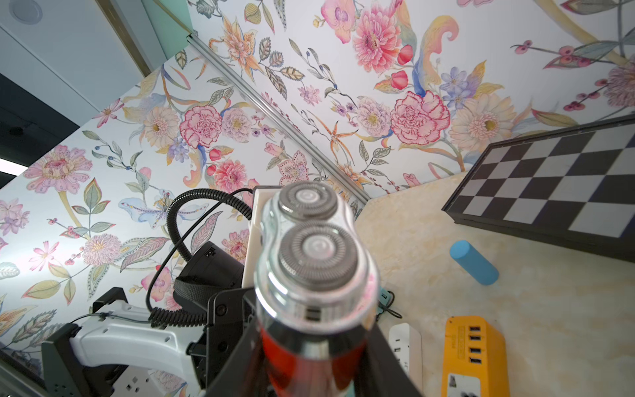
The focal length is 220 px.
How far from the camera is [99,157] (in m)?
0.69

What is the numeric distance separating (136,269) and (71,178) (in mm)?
318

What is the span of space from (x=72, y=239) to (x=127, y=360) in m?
0.58

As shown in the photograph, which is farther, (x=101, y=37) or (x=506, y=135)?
(x=101, y=37)

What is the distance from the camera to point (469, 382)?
228mm

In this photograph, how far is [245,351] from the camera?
0.07 meters

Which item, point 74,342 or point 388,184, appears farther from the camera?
point 388,184

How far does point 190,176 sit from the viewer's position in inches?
30.16

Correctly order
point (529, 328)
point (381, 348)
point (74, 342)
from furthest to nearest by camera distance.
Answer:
1. point (74, 342)
2. point (529, 328)
3. point (381, 348)

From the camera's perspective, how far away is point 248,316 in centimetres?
14.9

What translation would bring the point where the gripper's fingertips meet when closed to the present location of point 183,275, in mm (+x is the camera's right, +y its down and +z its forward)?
(-123, 26, 118)

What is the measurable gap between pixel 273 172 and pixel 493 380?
0.75 m

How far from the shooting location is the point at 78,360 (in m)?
0.27

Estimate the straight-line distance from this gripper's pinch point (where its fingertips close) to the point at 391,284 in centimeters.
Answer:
43.4

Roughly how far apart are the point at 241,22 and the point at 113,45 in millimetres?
1168

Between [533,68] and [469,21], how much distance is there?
11.9cm

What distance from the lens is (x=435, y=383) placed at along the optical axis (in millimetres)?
283

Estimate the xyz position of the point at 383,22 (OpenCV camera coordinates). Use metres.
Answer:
(0.142, -0.304, 0.430)

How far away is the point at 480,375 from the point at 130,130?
0.98 meters

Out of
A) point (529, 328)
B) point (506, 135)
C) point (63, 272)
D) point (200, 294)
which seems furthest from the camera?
point (63, 272)

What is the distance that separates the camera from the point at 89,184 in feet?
2.20

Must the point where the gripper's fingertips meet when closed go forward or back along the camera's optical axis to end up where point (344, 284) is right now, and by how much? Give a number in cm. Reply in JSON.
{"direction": "back", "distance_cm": 3.7}

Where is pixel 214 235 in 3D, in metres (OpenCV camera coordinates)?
(-0.324, 0.140, 0.749)

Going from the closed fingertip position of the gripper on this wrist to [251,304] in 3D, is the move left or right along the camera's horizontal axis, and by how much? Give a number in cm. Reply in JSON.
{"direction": "left", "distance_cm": 3.9}

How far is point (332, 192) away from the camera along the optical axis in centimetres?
8.0

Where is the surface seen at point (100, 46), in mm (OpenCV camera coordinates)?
(-1194, -766, 1261)

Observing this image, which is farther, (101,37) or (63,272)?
(101,37)
